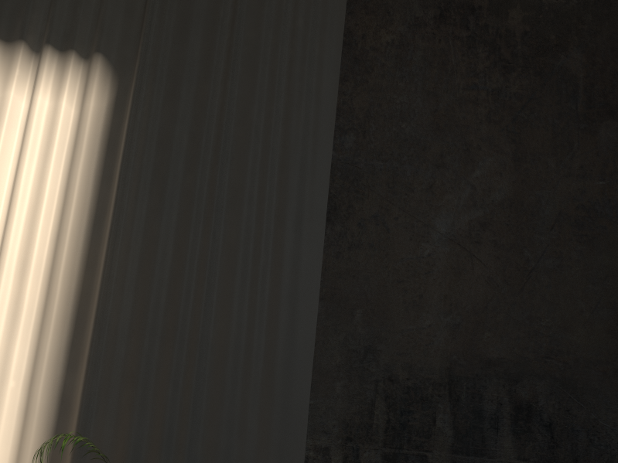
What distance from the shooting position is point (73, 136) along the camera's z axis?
542 cm

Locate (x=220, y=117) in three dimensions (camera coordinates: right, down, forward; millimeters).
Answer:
(-700, -888, 5610)

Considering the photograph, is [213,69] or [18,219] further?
[213,69]

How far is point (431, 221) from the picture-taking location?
5750 millimetres

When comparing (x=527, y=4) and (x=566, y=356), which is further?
(x=527, y=4)

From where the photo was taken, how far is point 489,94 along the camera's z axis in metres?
6.28

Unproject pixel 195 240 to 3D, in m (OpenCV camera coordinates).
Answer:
(-0.86, 0.07, 5.19)

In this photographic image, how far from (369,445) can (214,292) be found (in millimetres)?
1652

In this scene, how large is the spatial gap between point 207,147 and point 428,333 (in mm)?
2291

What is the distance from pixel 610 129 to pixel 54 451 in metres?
5.41

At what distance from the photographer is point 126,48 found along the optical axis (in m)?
5.75

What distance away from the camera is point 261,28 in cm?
595

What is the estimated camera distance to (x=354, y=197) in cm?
573

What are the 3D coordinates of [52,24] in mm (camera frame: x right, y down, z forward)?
(-2017, -1604, 5664)

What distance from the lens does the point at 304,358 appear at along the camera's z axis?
5028 millimetres

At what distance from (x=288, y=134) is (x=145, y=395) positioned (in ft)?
7.73

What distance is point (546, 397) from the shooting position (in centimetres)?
534

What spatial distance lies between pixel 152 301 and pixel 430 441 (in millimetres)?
2364

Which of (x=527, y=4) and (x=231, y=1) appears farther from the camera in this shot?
(x=527, y=4)

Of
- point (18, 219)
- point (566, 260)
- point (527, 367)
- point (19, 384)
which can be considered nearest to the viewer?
point (19, 384)

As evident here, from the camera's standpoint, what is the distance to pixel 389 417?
201 inches

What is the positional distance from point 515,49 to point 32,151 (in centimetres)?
427

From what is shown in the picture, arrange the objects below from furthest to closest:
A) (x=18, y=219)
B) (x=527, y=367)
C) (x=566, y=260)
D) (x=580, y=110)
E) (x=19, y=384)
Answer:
(x=580, y=110) > (x=566, y=260) > (x=527, y=367) > (x=18, y=219) > (x=19, y=384)
